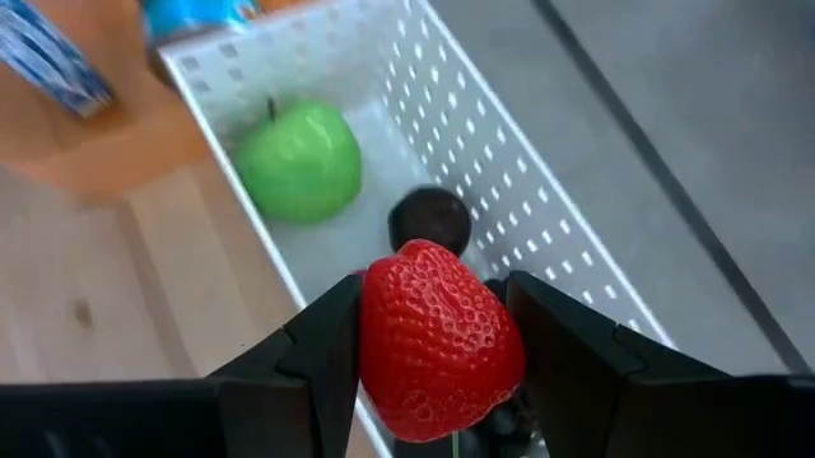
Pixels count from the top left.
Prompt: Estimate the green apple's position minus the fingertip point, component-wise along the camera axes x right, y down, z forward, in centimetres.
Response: (-7.3, -5.5, 12.9)

